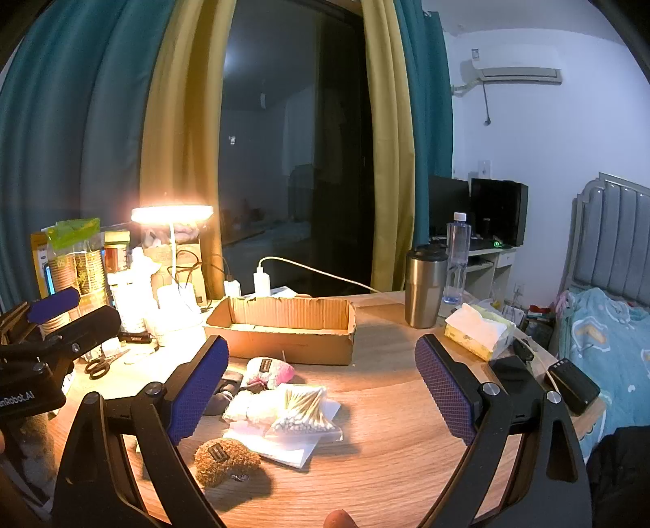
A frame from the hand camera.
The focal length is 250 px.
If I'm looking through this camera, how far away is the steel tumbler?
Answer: approximately 18.3 in
